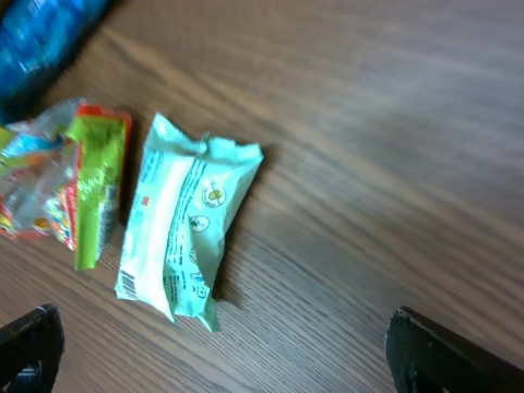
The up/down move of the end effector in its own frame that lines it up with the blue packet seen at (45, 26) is 0.076 m up.
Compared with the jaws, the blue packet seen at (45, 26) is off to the left.
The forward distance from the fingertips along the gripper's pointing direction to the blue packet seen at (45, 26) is 0.180 m.
